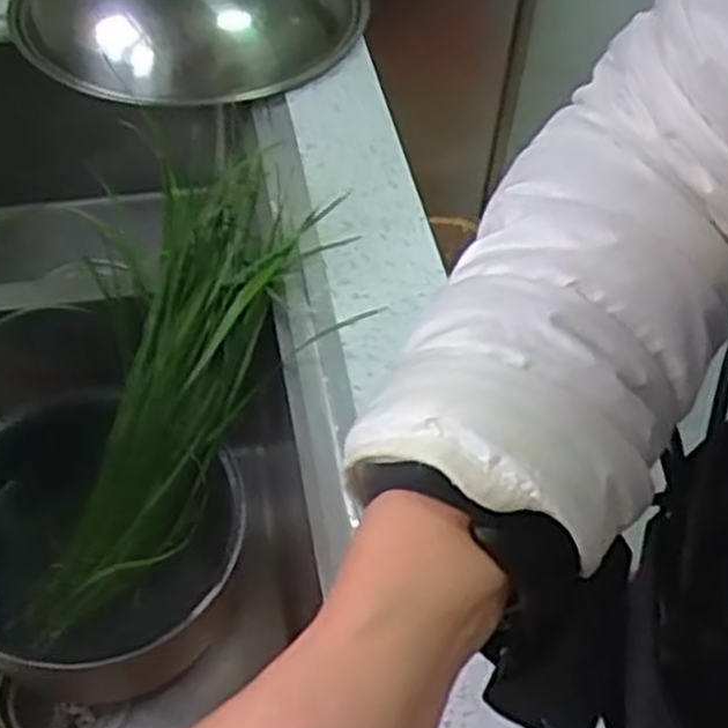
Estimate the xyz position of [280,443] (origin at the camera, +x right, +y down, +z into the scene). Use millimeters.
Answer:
(-70, 66, 765)

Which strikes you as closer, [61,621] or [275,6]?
[61,621]

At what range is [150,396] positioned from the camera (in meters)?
0.628

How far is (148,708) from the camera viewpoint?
649mm

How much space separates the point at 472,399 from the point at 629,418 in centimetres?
5.3

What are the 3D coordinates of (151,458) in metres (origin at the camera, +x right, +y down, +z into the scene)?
(-0.150, 0.066, 0.641)

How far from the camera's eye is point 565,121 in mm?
348

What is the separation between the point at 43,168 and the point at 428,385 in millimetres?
860

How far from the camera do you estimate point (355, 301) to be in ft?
2.047

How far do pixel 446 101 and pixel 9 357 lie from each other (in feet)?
3.108

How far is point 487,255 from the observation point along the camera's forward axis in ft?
1.048

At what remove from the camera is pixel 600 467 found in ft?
0.891

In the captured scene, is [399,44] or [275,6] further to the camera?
[399,44]

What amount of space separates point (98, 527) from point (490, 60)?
102.6 cm

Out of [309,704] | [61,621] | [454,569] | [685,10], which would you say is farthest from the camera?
[61,621]

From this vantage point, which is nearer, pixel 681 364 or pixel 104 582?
pixel 681 364

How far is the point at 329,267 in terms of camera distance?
25.14 inches

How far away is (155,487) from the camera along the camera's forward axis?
645mm

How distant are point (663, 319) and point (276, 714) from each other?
171 mm

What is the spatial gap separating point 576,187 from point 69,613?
1.625ft

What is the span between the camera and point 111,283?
616 millimetres

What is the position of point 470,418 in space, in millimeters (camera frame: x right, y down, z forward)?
(31, 16, 264)

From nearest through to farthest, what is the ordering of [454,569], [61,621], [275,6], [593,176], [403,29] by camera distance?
[454,569], [593,176], [61,621], [275,6], [403,29]
